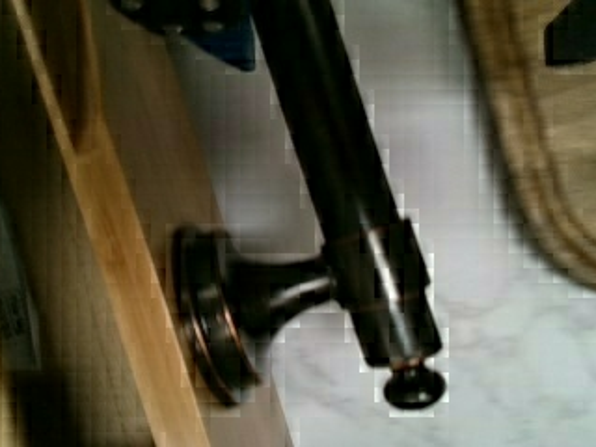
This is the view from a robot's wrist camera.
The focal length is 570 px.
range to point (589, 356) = 232 millimetres
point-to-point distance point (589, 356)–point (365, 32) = 157 millimetres
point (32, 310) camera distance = 142 millimetres
